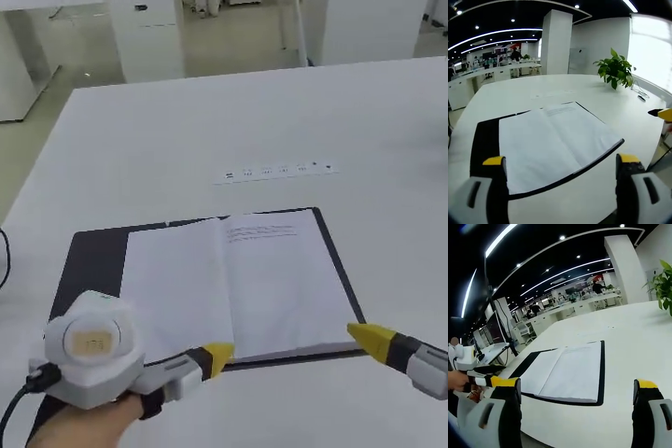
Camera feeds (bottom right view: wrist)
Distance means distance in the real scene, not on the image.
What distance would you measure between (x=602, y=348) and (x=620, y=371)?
0.15 meters

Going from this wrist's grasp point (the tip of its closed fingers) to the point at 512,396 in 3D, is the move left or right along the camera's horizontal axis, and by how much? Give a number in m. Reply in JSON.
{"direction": "left", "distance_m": 0.067}

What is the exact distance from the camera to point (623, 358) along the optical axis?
28.1cm

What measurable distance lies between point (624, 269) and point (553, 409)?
3011 millimetres

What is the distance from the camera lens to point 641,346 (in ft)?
0.92

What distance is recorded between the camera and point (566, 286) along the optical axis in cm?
578.7

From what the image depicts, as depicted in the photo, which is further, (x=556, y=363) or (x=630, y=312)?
(x=630, y=312)

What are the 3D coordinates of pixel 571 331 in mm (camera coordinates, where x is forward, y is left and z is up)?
(733, -89, 33)

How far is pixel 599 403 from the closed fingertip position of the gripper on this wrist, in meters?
0.14

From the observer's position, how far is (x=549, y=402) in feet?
0.82

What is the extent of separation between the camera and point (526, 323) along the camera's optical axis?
3.30m

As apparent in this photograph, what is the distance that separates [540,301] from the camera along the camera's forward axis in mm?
5894

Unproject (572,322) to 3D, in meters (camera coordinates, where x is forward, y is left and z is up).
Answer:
(0.952, -0.124, 0.130)

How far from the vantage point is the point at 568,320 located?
3.711 feet

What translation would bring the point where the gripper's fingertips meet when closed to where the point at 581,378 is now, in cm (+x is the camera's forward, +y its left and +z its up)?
(15.5, -4.0, -6.7)

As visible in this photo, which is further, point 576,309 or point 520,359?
point 576,309

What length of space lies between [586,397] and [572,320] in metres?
0.89

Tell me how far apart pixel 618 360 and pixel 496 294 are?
17.241 ft

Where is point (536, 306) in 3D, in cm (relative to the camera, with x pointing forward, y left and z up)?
(491.2, 126.4, 151.2)

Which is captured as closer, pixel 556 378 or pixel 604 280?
pixel 556 378

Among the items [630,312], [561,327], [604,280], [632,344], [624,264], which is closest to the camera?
[632,344]

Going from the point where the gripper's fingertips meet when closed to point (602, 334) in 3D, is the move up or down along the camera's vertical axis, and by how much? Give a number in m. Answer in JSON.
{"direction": "up", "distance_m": 0.074}

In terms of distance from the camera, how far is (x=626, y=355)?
0.28 m

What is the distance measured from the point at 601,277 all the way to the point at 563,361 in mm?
6770

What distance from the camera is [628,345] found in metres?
0.33

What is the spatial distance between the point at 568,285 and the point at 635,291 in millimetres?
4662

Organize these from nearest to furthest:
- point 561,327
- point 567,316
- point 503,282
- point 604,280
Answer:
point 561,327 → point 503,282 → point 567,316 → point 604,280
